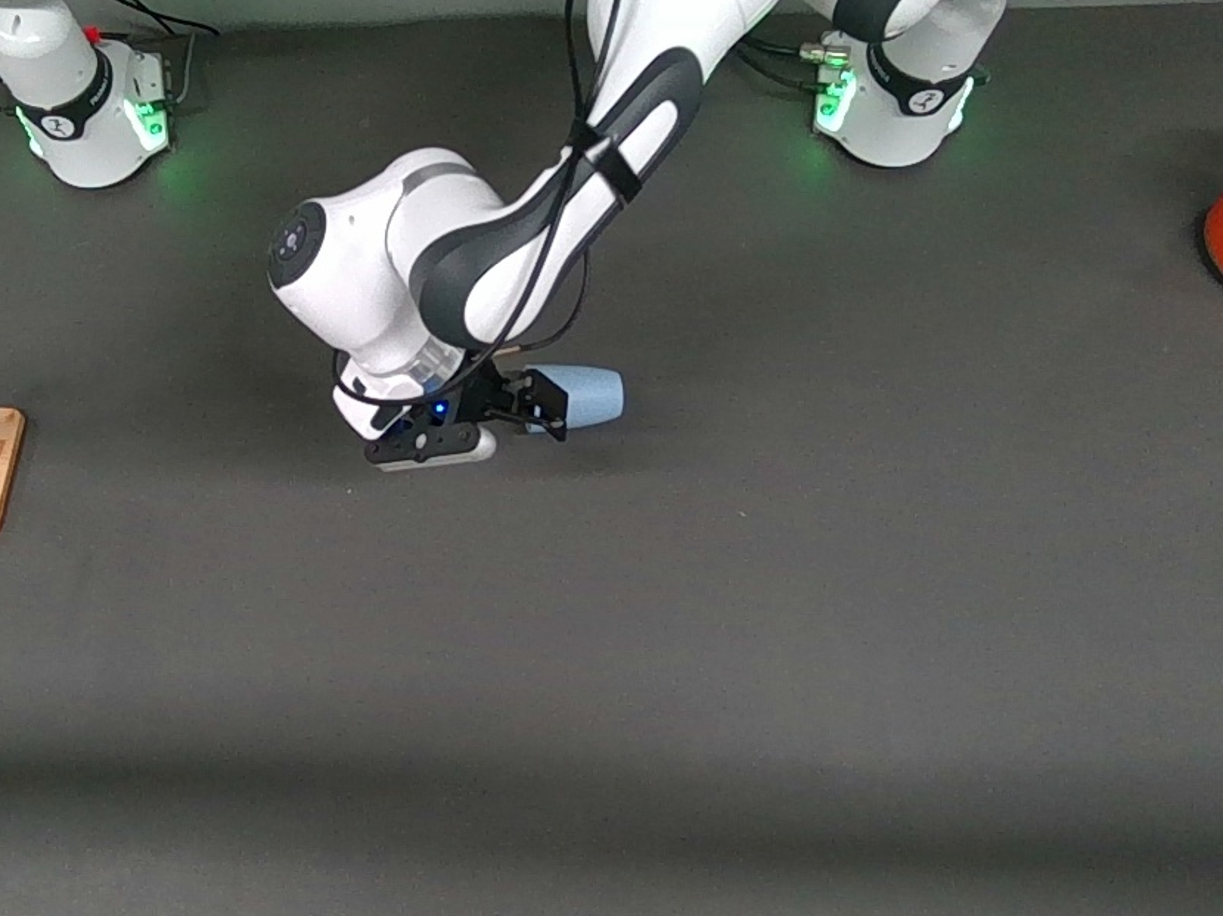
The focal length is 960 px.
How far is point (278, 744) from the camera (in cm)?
101.2
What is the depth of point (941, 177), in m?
1.216
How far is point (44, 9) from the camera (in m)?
1.060
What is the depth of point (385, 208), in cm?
70.7
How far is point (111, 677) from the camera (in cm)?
103.6
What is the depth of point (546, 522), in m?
1.084
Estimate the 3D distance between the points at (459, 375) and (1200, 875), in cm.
86.0
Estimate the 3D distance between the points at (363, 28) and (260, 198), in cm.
30.4
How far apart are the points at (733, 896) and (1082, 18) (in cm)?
122.0
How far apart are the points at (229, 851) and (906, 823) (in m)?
0.679
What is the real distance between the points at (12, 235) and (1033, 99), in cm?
134.2
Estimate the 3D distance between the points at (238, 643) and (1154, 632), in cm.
97.1
